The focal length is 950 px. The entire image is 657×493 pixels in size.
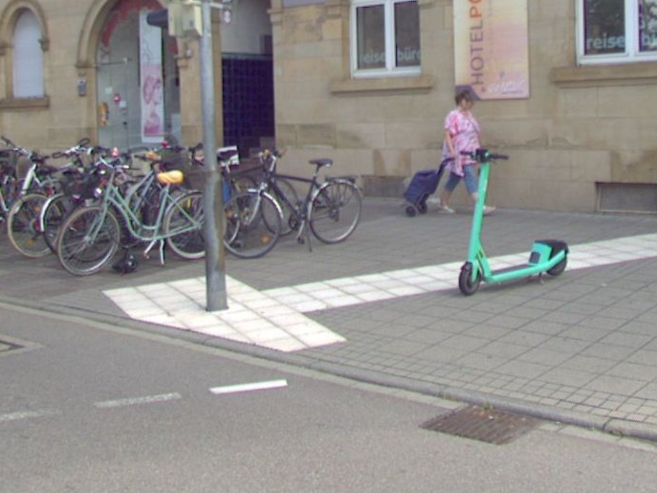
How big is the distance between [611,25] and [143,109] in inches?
365

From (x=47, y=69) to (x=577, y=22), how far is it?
11207 millimetres

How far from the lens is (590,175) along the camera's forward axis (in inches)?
463

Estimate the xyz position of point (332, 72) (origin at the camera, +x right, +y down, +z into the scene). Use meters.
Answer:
(0.05, -2.54, 14.14)

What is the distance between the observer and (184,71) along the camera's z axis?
16.2 m

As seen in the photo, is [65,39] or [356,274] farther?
[65,39]

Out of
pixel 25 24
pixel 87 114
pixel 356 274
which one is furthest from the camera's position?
pixel 25 24

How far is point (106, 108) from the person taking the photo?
1820 cm

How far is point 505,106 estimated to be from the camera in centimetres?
1238

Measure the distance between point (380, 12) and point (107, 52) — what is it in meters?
5.59

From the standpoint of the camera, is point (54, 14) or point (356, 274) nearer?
point (356, 274)

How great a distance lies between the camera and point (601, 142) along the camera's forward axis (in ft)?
38.2

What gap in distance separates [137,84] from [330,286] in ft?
38.6

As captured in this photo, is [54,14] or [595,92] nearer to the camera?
[595,92]

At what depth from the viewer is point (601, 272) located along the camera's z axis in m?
8.61

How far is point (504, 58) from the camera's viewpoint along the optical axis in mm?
12287

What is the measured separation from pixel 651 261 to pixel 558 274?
4.11ft

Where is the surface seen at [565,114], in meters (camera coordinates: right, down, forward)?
(2.97, -1.60, 11.89)

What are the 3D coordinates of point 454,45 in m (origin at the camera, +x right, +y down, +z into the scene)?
(1.71, -2.64, 12.76)

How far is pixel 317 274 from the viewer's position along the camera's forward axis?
9.04m

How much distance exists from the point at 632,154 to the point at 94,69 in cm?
1082

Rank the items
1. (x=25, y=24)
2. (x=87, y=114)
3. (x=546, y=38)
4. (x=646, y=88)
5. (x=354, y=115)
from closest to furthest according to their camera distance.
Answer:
(x=646, y=88) → (x=546, y=38) → (x=354, y=115) → (x=87, y=114) → (x=25, y=24)

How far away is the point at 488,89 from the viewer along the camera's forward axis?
12.5 meters
